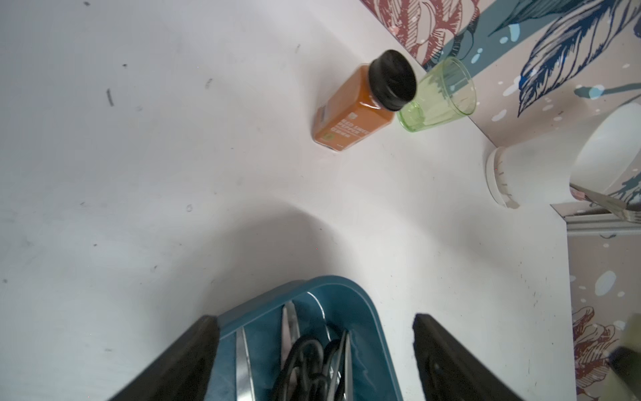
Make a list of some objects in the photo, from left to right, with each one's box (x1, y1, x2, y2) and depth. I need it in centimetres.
- blue plastic bin: [205, 276, 402, 401]; 22.2 cm
- silver metal utensil: [236, 327, 256, 401]; 18.2 cm
- silver metal utensil: [281, 301, 300, 400]; 20.3 cm
- orange spice bottle: [312, 50, 417, 151]; 18.8 cm
- silver metal utensil: [327, 331, 348, 401]; 19.4 cm
- silver metal utensil: [342, 332, 354, 401]; 19.9 cm

